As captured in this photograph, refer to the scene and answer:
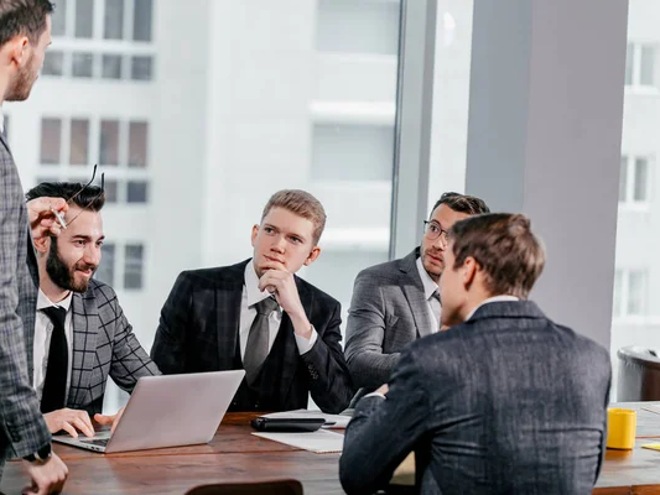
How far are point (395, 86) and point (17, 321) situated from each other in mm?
3738

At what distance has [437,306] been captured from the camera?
407 cm

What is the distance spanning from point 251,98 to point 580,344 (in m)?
3.15

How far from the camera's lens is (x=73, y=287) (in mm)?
3171

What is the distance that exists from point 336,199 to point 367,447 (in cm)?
328

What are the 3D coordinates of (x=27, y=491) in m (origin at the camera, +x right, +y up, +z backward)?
(-0.58, -0.47, -2.11)

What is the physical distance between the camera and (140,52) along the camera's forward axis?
4.81 metres

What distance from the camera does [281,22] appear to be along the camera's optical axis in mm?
5111

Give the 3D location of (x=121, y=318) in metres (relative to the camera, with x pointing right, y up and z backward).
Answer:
(-0.64, -0.22, -3.38)

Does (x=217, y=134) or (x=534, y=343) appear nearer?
(x=534, y=343)

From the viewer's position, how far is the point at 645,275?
5.90m

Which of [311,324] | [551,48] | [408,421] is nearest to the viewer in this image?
[408,421]

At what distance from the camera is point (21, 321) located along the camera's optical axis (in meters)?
2.04

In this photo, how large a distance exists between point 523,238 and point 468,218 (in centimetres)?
13

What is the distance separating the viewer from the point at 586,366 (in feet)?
7.07

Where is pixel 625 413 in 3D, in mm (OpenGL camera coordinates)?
(795, -447, -2957)

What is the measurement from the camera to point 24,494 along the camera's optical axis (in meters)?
2.11

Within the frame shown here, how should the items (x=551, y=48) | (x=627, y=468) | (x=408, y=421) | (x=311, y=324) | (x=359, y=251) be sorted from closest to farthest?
(x=408, y=421), (x=627, y=468), (x=311, y=324), (x=551, y=48), (x=359, y=251)

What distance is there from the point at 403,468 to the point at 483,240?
0.50 meters

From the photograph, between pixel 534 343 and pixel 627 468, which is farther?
pixel 627 468

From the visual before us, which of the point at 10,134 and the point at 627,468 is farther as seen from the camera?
the point at 10,134

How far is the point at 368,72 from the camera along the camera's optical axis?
5378mm

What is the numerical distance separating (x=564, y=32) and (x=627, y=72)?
1.21m
